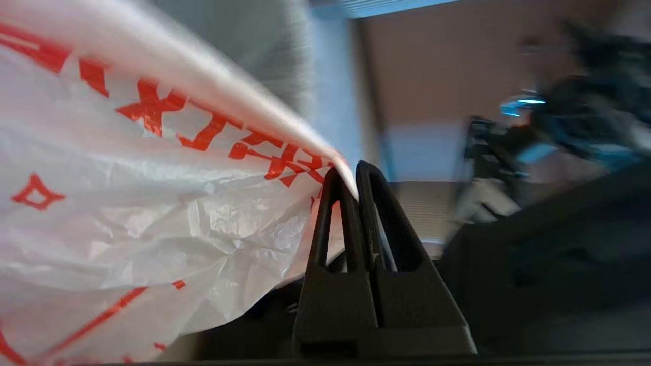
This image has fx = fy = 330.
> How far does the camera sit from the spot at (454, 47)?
about 102.1 centimeters
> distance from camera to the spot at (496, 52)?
about 98.4 centimeters
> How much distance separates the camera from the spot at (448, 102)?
about 115.5 centimeters
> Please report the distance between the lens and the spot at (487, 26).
about 94.5 centimeters
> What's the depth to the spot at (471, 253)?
about 36.7 centimeters
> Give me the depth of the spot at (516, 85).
about 103.3 centimeters
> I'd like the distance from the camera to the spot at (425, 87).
about 114.7 centimeters
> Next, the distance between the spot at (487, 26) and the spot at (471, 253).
about 85.2 centimeters
